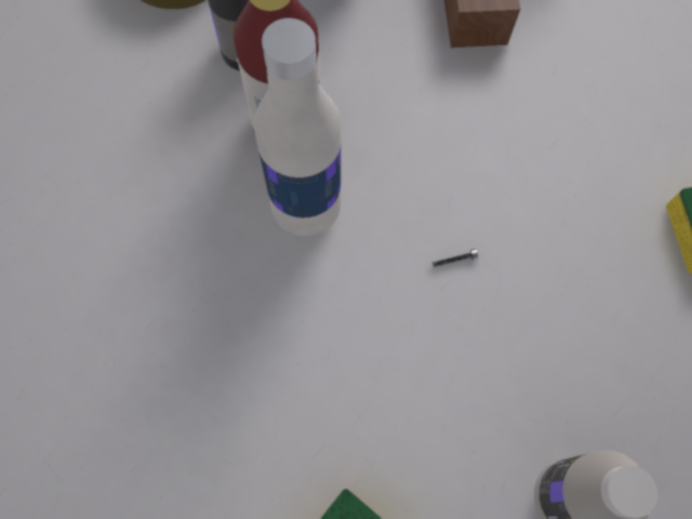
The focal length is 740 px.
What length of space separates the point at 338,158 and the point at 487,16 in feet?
0.735

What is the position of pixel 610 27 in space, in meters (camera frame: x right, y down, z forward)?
(0.254, -0.223, 0.701)

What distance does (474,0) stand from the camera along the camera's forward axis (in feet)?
2.120

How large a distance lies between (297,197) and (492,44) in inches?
10.69

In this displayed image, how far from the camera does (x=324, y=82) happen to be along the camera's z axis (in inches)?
26.67

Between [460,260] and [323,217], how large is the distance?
119 millimetres

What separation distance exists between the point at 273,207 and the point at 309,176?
92mm

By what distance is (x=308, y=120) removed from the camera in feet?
1.549

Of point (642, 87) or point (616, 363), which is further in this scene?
point (642, 87)

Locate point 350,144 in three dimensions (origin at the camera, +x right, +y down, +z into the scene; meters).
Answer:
(0.004, -0.102, 0.657)

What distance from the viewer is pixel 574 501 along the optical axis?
0.470m

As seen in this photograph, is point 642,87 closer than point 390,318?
No

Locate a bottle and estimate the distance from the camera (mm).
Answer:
[298, 133], 478 mm

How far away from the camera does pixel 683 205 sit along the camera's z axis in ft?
1.995

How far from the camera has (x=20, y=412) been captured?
1.897 feet

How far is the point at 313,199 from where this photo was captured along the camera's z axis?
1.833ft

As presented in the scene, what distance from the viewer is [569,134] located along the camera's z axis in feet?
2.174
